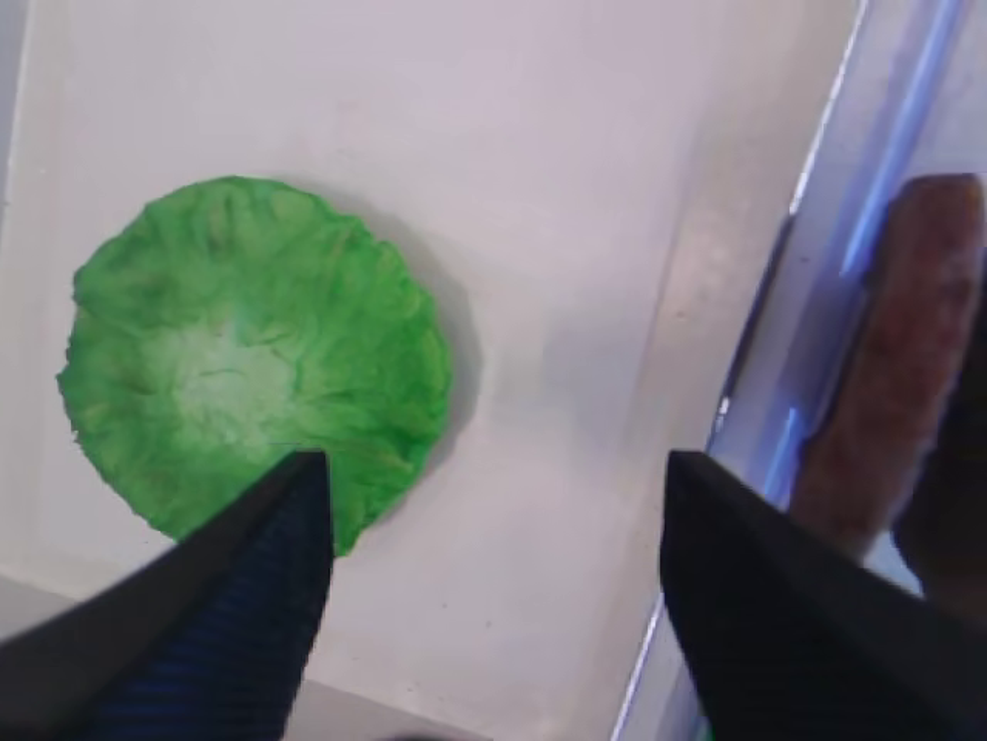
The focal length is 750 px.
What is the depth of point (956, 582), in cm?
15.3
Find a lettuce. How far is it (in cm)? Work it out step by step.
Location: (255, 355)
Edge pixels: (68, 345), (452, 382)
Size in pixels = sqrt((452 - 68)^2 + (382 - 345)^2) = 386 px
Actual size ≈ 11.9 cm
Distance = focal length * actual size / size in pixels = 750 * 11.9 / 386 = 23.1 cm
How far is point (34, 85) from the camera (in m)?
0.255
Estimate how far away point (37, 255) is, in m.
0.266
